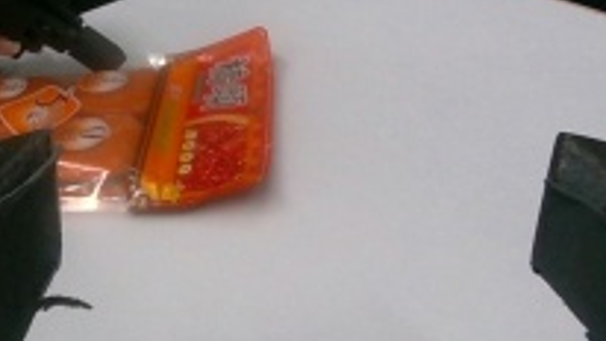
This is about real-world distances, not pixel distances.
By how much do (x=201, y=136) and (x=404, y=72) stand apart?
16.8 cm

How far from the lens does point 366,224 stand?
36.5 centimetres

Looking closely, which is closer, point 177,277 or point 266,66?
point 177,277

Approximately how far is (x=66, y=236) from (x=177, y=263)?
0.075m

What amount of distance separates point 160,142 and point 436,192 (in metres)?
0.176

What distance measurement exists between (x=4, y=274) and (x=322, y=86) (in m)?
0.415

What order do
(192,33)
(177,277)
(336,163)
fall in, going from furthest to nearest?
(192,33)
(336,163)
(177,277)

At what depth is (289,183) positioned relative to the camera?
39.6cm

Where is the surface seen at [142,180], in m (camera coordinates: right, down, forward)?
(-0.098, 0.006, 0.384)

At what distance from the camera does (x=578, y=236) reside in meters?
0.092

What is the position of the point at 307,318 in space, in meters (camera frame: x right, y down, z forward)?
(0.001, 0.072, 0.317)

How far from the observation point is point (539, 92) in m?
0.456

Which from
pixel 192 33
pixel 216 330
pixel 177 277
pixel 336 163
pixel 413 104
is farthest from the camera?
pixel 192 33

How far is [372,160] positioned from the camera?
40.9cm

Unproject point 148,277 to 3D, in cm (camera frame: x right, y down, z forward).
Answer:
(-8.4, 5.8, 34.2)

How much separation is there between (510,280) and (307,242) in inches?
4.10

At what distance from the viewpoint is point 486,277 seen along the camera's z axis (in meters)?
0.333

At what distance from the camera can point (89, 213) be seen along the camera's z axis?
0.385m

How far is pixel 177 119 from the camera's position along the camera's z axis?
43.3 cm

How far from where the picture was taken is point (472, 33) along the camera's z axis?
52.6 cm

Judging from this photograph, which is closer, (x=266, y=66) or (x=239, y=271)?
(x=239, y=271)

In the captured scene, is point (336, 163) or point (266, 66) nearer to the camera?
point (336, 163)

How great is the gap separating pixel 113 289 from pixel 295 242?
102mm
